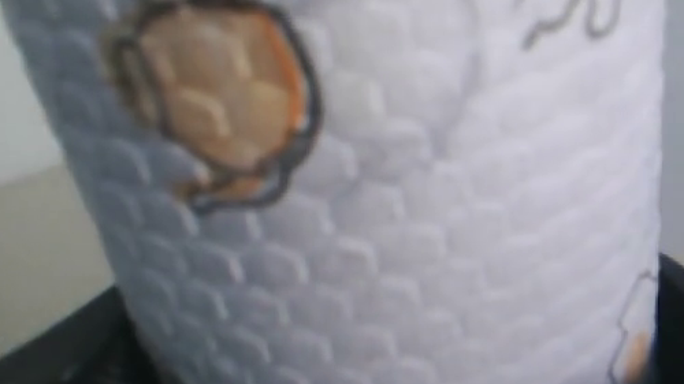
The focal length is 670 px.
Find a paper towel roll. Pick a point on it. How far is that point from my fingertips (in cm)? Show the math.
Where the fingertips would meet: at (416, 295), depth ≈ 12.0 cm
Paper towel roll: at (435, 308), depth ≈ 6.6 cm
Ahead = object depth - fingertip depth = 6.6 - 12.0 = -5.4 cm
Right of the fingertips ≈ 0.2 cm
Down from the fingertips ≈ -1.3 cm
Total distance = sqrt(ahead^2 + right^2 + down^2) = sqrt((-5.4)^2 + 0.2^2 + (-1.3)^2) = 5.6 cm
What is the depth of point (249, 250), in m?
0.063
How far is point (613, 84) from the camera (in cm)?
6.6
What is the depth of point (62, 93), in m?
0.062
